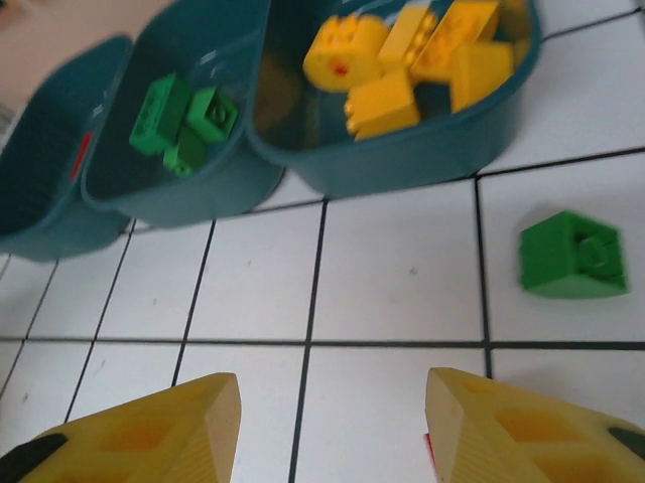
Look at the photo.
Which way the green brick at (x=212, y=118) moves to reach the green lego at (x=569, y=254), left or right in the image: right.
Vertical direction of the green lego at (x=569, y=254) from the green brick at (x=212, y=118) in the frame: down
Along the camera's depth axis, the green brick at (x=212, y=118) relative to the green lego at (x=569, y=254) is farther.
